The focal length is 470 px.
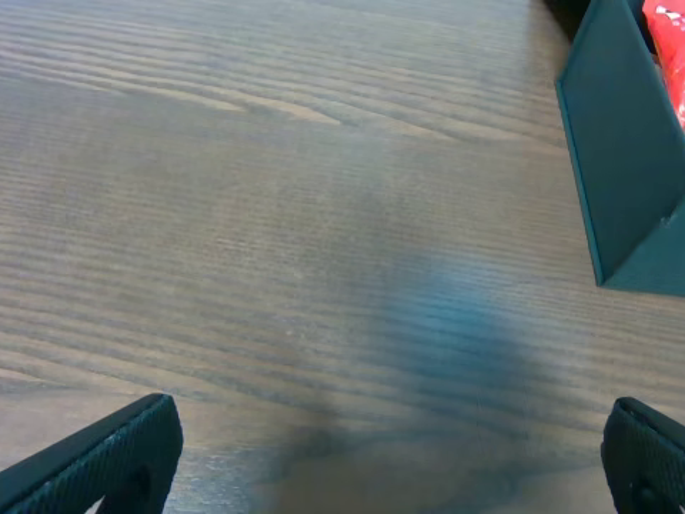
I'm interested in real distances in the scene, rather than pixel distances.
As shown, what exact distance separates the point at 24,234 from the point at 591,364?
0.284 m

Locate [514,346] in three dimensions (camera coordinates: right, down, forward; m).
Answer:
(0.082, 0.042, 0.213)

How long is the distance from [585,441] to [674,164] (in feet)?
0.405

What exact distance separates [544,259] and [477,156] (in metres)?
0.081

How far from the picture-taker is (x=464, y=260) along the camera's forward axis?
9.45 inches

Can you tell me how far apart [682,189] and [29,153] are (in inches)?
12.97

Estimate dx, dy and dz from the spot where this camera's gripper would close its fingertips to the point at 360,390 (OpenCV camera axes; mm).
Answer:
(-1, 24, 107)

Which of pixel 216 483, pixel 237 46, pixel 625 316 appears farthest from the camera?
pixel 237 46

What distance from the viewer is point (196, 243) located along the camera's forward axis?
0.244 meters

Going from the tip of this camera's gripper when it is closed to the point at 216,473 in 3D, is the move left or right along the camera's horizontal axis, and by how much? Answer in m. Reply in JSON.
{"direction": "left", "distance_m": 0.057}

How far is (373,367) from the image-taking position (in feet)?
0.680

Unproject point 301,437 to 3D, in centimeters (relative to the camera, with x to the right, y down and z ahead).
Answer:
(-1.6, 7.4, 19.1)

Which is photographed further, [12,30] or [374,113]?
[12,30]

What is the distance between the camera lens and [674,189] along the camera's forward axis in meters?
0.178

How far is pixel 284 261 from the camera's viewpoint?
0.782 feet

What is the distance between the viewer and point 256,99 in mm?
309

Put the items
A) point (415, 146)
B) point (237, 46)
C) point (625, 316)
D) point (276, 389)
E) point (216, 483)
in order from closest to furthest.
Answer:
point (216, 483) < point (276, 389) < point (625, 316) < point (415, 146) < point (237, 46)

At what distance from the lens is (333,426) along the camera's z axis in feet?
0.635

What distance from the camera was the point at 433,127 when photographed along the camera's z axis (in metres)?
0.298

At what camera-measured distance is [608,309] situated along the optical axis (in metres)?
0.225

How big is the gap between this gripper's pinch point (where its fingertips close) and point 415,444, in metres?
0.106

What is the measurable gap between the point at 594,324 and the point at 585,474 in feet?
0.238

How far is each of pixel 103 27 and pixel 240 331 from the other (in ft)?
0.878

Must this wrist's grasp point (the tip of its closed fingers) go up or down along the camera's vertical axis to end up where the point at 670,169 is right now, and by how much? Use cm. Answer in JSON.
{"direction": "up", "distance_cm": 7.1}

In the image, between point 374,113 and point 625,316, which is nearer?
point 625,316

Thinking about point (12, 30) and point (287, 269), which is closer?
point (287, 269)

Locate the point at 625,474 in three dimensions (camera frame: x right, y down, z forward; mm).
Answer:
(54, 41, 82)
